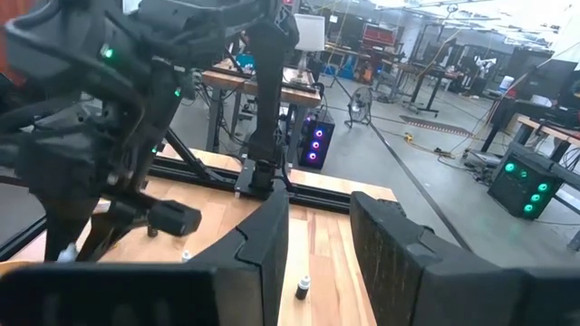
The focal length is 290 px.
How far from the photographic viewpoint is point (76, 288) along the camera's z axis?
0.036 metres

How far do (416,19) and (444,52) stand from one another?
777mm

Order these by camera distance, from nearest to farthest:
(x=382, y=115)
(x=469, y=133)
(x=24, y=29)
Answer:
1. (x=24, y=29)
2. (x=469, y=133)
3. (x=382, y=115)

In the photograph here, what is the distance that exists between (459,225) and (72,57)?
124.98 inches

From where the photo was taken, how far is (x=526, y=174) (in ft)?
10.367

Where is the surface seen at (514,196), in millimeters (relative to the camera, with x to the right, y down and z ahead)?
(2515, 373, 3261)

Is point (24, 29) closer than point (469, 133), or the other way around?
point (24, 29)

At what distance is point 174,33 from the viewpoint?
261mm

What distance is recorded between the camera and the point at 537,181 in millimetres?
3015

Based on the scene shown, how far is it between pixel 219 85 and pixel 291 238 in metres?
1.534

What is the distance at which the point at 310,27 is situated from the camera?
222.0 centimetres

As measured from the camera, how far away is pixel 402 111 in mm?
5765

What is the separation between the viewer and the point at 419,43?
5.237m

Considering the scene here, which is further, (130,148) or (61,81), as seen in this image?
(130,148)

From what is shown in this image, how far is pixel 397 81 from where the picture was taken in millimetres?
5577

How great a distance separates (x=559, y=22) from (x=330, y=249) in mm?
5711

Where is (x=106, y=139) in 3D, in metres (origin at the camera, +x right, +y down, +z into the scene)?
(-0.143, -0.019, 0.229)

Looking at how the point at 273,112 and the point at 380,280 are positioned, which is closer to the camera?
the point at 380,280

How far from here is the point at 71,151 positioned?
0.212m

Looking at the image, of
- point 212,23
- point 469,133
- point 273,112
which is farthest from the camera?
point 469,133

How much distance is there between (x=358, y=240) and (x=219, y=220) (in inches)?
22.33

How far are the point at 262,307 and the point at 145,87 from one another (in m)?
0.239

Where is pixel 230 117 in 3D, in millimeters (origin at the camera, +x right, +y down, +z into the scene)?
(-596, -462, 2998)
